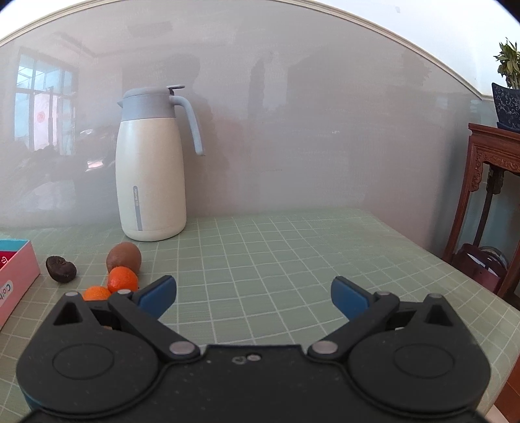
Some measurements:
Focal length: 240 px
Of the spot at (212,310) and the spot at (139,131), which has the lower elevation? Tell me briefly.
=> The spot at (212,310) is lower.
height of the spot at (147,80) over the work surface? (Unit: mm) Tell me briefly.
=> Its height is 293 millimeters.
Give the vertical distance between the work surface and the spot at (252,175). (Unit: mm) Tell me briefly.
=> Its height is 80 millimeters.
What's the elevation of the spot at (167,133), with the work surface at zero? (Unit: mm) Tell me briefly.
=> It's 178 millimeters up.
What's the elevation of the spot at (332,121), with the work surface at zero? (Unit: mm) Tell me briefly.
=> It's 216 millimeters up.
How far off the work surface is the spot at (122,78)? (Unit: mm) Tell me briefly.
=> Its height is 305 millimeters.
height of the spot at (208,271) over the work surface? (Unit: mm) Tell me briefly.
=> It's 0 millimeters up.
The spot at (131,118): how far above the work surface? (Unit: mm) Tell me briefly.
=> It's 207 millimeters up.
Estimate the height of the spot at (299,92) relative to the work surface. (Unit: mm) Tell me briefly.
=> Its height is 274 millimeters.
